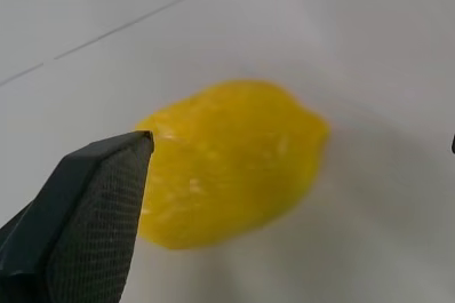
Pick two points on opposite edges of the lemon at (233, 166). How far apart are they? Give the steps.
Physical size ≈ 5.1 cm
Endpoints: (231, 81), (235, 236)
Size in pixels = √((235 − 231)² + (236 − 81)²) = 155 px
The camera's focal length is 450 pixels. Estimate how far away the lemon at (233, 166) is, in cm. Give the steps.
Distance = focal length × physical size ÷ size in pixels = 450 × 5.1 ÷ 155 = 14.8 cm
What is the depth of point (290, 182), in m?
0.143
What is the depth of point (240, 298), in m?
0.141
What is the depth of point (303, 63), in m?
0.195
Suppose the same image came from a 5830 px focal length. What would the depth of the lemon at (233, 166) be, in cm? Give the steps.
Distance = focal length × physical size ÷ size in pixels = 5830 × 5.1 ÷ 155 = 191.8 cm
